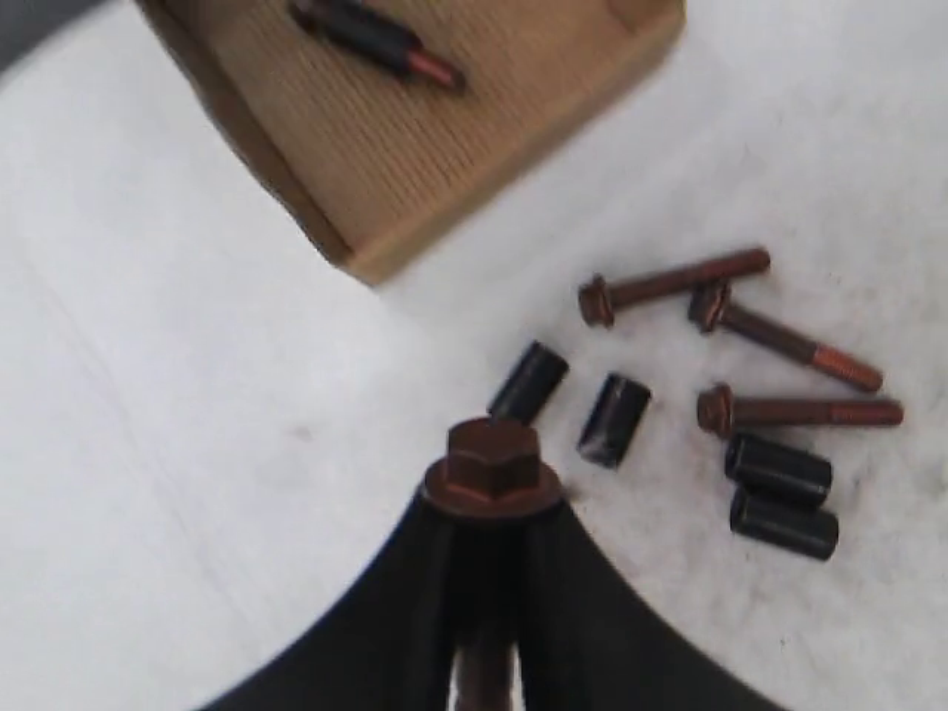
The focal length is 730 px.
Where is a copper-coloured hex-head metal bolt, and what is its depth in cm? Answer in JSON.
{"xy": [726, 414], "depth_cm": 27.9}
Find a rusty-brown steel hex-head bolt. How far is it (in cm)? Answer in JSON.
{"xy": [492, 474], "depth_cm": 10.1}
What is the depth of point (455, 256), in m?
0.310
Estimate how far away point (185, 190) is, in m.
0.323
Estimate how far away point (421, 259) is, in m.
0.310
